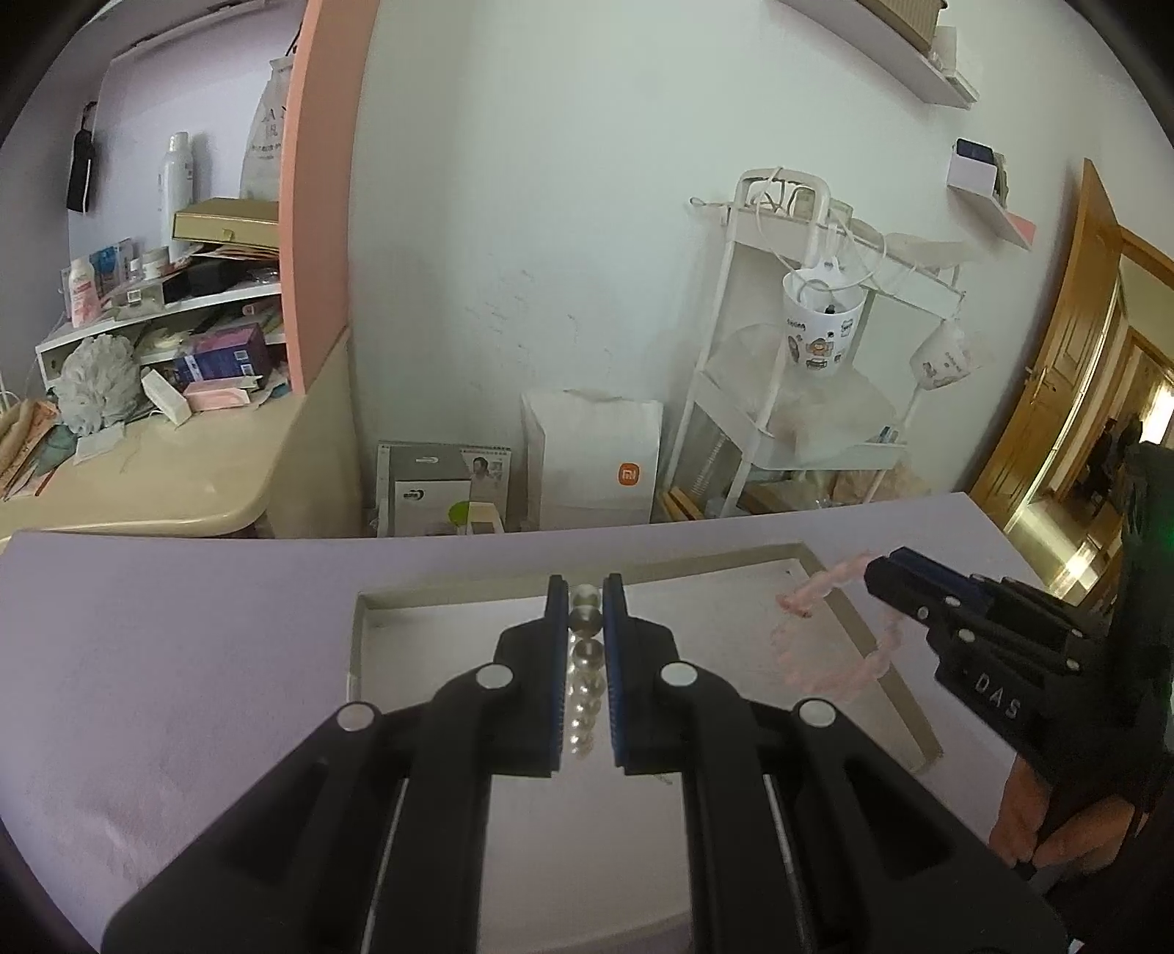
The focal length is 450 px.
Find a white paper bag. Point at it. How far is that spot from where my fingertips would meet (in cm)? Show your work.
Where the fingertips would meet: at (584, 597), depth ≈ 13.1 cm
White paper bag: at (595, 470), depth ≈ 78.7 cm
Forward = object depth − fingertip depth = 78.7 − 13.1 = 65.6 cm
Right of the fingertips ≈ 1.8 cm
Down from the fingertips ≈ -5.0 cm
Total distance = √(forward² + right² + down²) = √(65.6² + 1.8² + (-5.0)²) = 65.8 cm
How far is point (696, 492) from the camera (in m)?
0.864
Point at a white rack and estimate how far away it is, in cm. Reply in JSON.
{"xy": [773, 451], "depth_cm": 58.7}
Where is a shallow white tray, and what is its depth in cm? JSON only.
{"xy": [456, 588], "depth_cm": 23.6}
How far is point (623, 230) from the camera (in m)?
0.636
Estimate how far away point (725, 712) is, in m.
0.062
